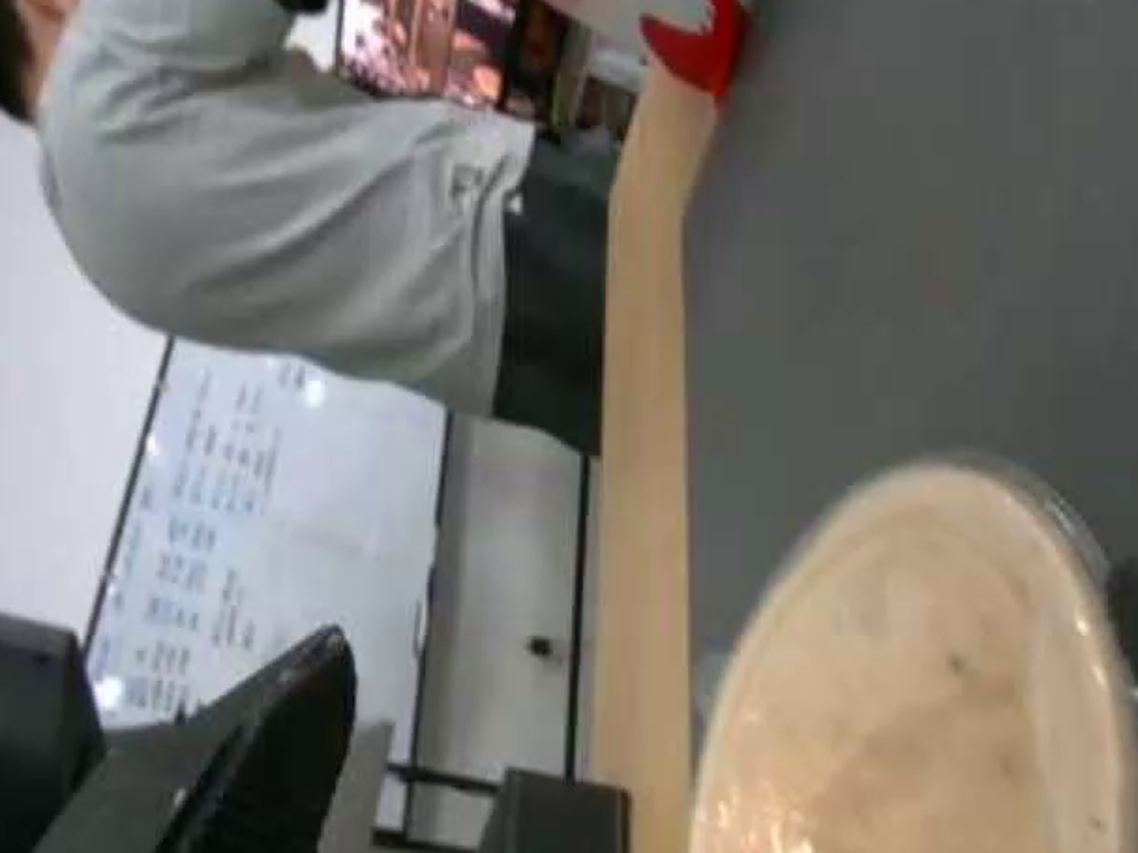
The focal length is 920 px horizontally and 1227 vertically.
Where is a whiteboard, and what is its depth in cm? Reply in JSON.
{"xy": [278, 518], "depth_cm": 342.6}
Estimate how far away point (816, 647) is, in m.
0.32
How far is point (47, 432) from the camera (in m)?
3.15
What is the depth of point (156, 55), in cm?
120.8
